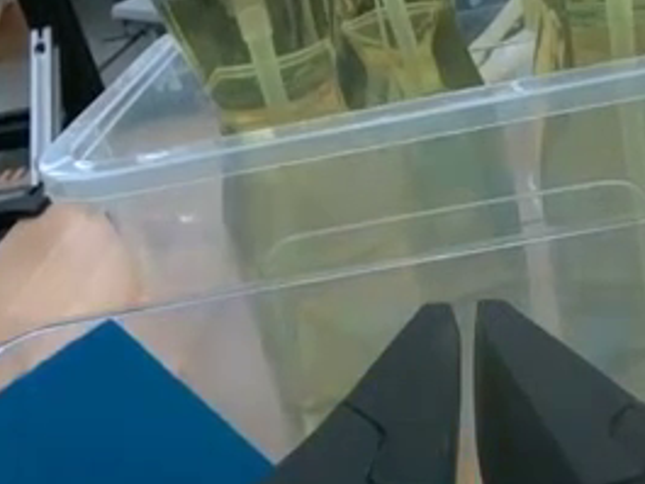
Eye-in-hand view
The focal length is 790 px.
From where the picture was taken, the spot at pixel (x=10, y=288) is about 0.54 metres away.
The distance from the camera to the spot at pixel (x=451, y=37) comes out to 0.29 metres.
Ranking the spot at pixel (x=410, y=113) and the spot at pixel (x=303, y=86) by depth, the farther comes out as the spot at pixel (x=303, y=86).
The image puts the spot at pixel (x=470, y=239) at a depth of 0.25 metres.
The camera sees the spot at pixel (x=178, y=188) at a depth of 0.24 metres.
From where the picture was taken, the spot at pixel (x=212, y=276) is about 0.27 metres away.
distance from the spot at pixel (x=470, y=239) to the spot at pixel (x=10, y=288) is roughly 0.38 metres
